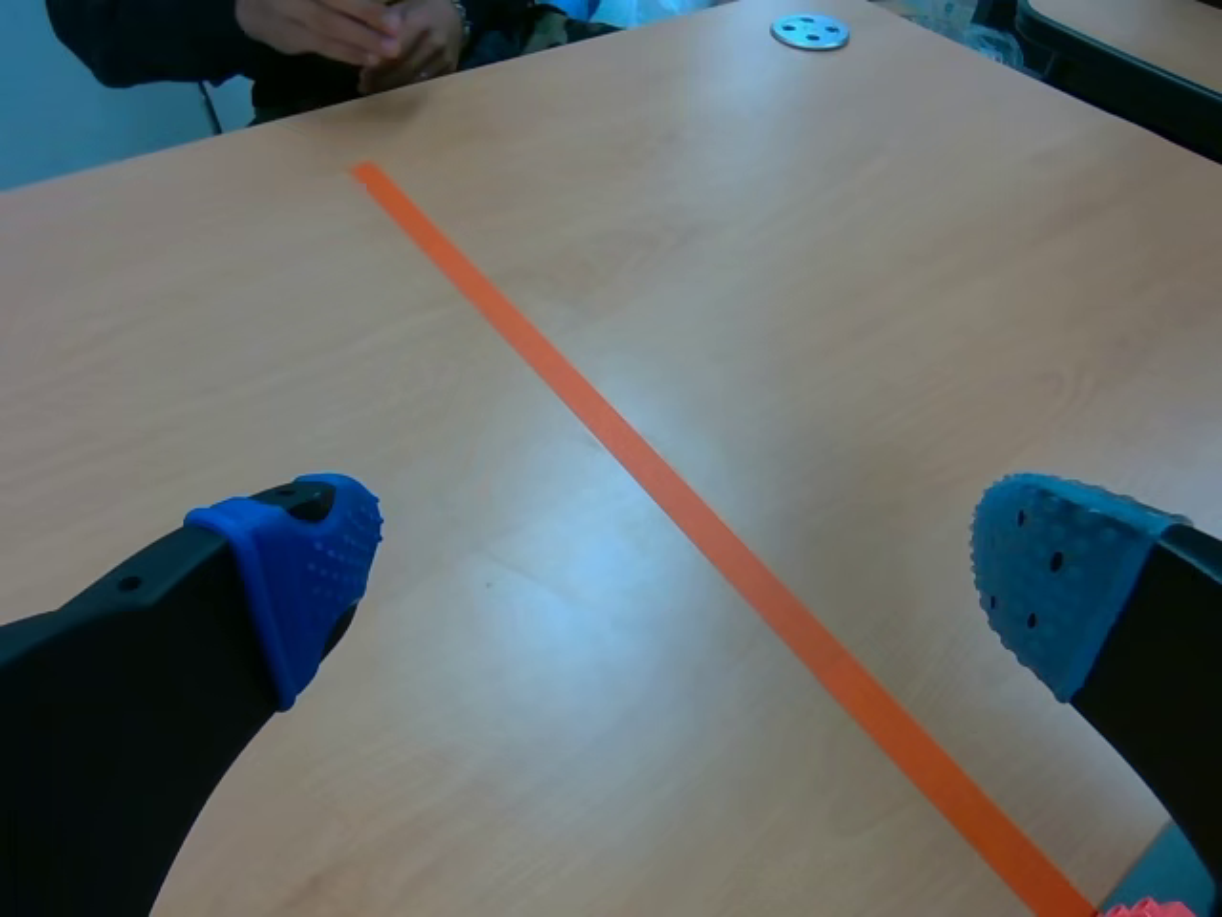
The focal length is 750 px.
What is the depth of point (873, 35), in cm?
67.9
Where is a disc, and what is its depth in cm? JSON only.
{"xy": [810, 31], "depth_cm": 68.7}
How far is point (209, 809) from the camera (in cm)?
27.6
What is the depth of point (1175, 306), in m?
0.485
